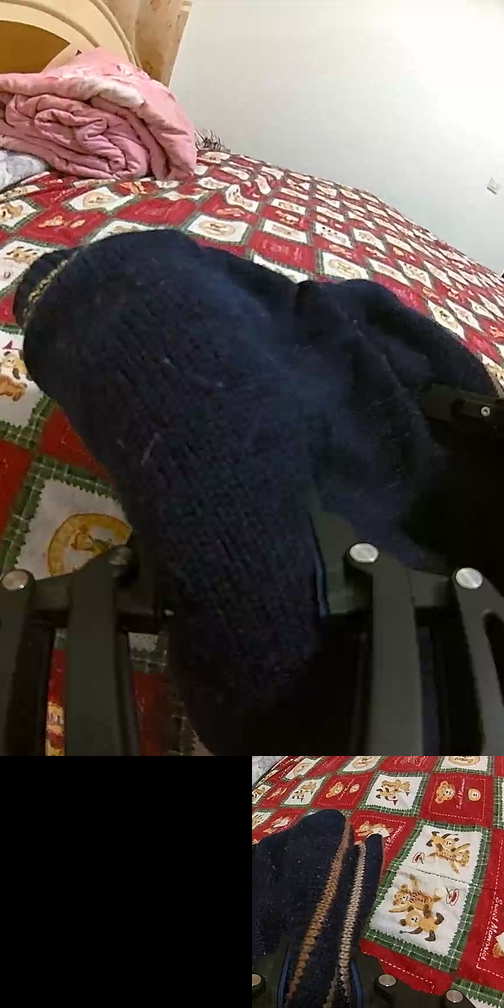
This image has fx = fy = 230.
I need to know if pixel <342, 810> is closer than 20 inches to the camera. (yes/no)
=> Yes
Is pixel <309, 838> or pixel <293, 1007> the nearer one?
=> pixel <293, 1007>
the depth at pixel <347, 976>, in inches? Just the number.
=> 3.3
